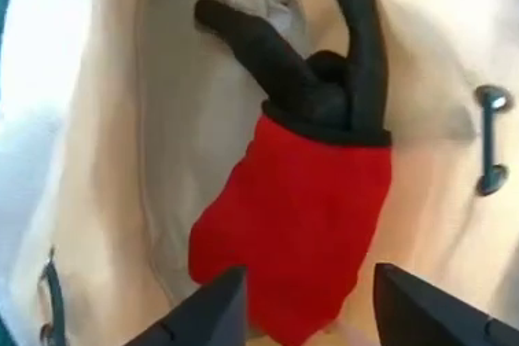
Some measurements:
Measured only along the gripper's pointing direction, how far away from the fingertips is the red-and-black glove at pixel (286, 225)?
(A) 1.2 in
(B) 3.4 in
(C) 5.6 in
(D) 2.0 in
(D)

